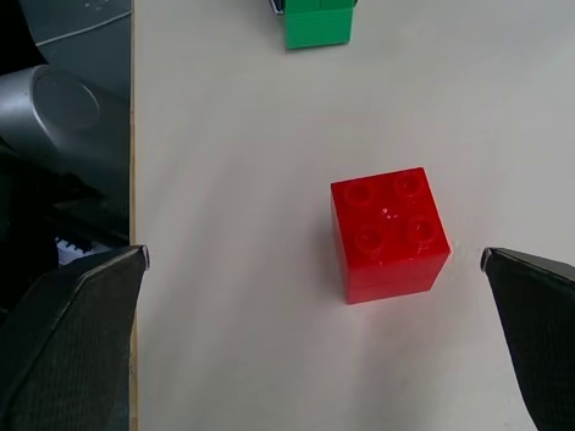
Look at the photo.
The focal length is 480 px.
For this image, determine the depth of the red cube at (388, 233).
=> 14.3 cm
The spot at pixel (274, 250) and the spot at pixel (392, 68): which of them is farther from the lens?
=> the spot at pixel (392, 68)
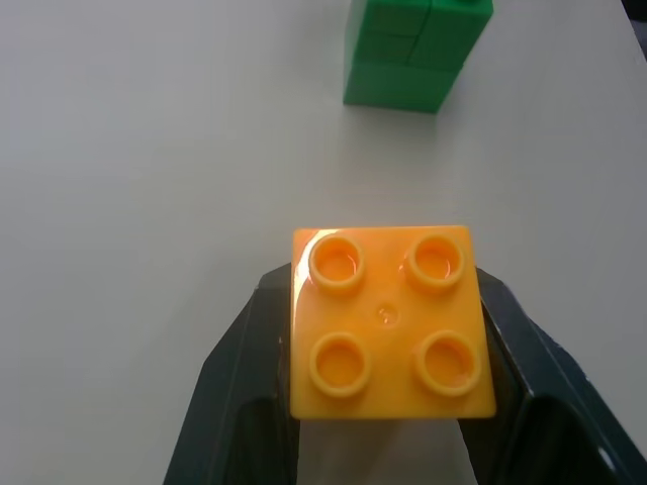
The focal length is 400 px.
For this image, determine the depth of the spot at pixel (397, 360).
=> 6.7 cm
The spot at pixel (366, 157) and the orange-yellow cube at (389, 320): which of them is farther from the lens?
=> the spot at pixel (366, 157)
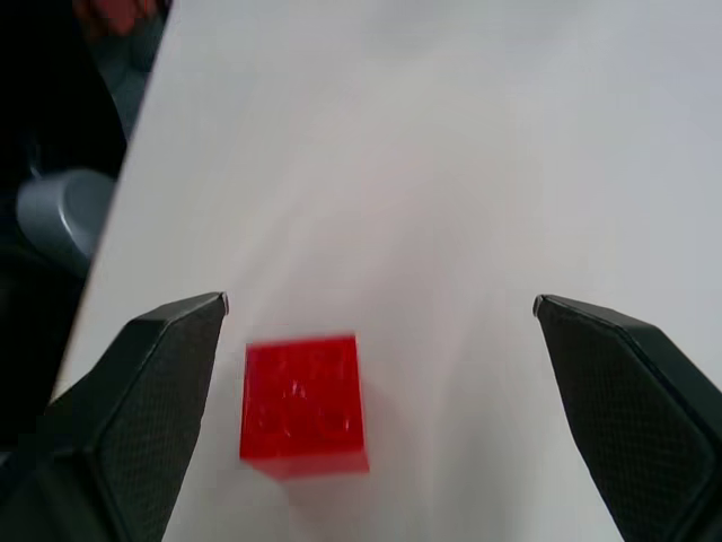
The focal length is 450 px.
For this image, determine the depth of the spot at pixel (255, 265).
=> 18.0 cm
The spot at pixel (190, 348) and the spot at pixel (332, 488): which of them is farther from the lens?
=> the spot at pixel (332, 488)
